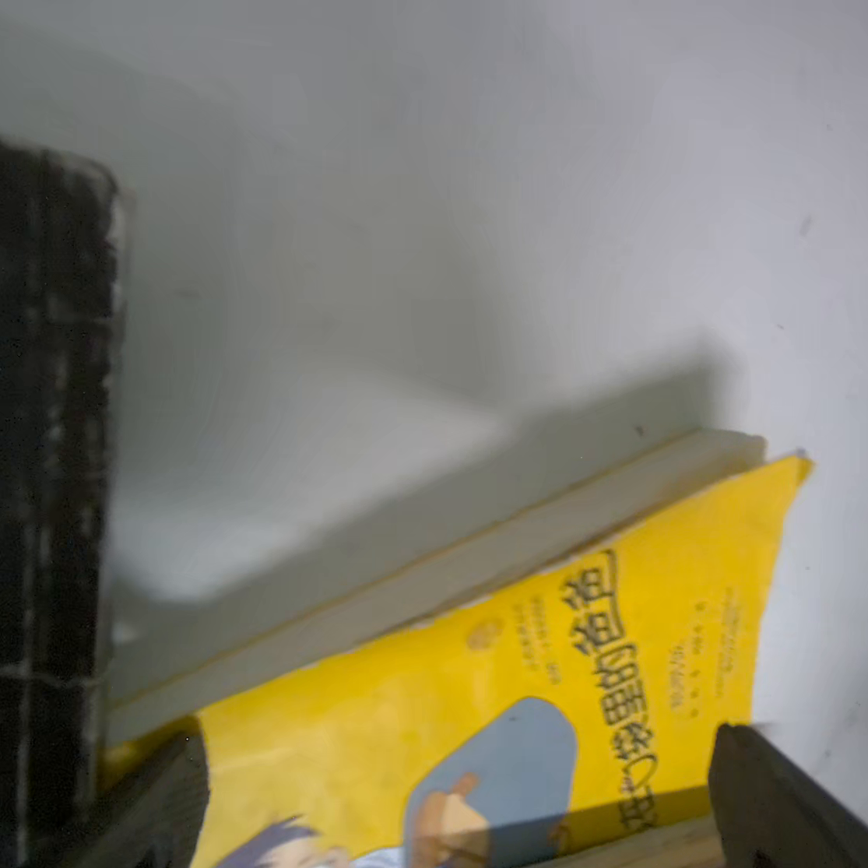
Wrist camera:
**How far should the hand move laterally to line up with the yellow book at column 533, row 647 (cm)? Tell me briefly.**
Estimate: 1.8 cm right.

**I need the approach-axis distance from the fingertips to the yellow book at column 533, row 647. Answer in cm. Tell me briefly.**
3.6 cm in the pointing direction.

